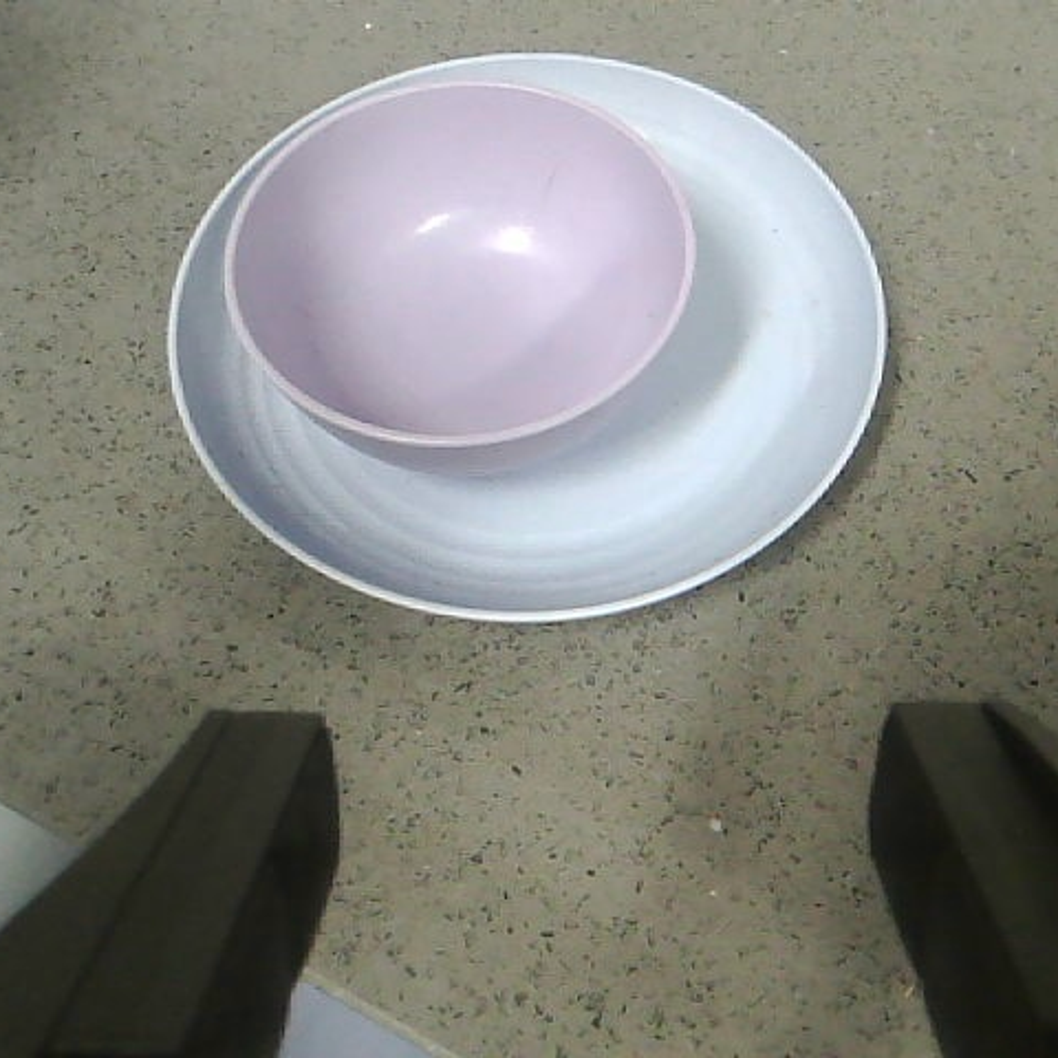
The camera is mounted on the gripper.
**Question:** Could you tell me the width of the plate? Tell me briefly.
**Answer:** roughly 0.221 metres

